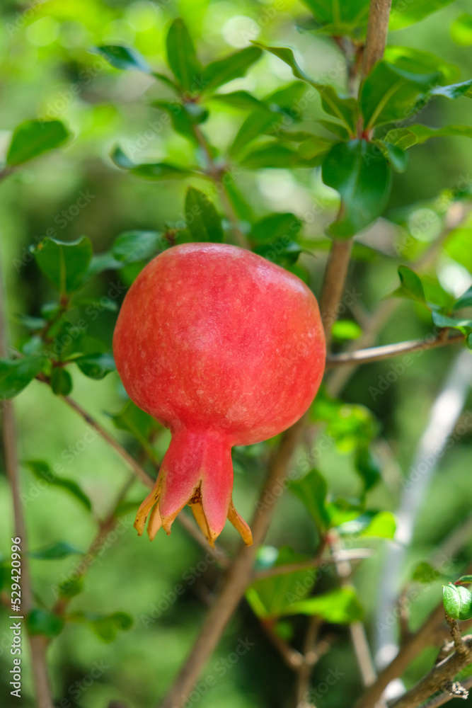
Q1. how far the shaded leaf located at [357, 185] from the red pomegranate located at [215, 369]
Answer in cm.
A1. It comes to 8.4cm.

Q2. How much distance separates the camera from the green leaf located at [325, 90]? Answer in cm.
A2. It's roughly 33.8cm from the lens.

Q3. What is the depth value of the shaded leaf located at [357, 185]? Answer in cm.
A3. Somewhere near 33.9cm.

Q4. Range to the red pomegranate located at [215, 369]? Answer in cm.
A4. It's about 30.4cm away.

